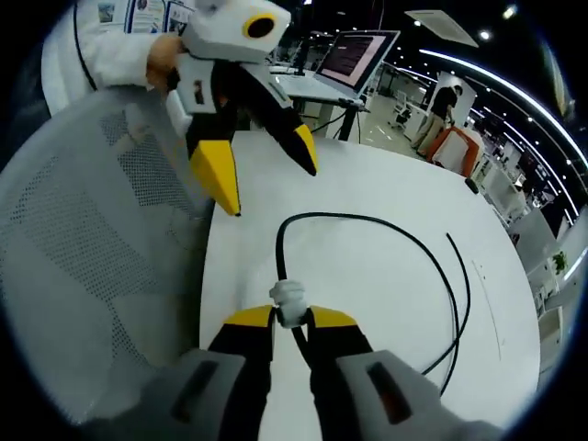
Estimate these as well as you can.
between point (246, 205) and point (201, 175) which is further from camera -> Point (246, 205)
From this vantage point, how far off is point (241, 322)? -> About 0.084 m
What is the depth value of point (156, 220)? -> About 0.194 m
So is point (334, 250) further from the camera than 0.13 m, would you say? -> Yep
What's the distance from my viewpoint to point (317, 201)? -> About 0.349 m
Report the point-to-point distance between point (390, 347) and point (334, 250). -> About 0.167 m
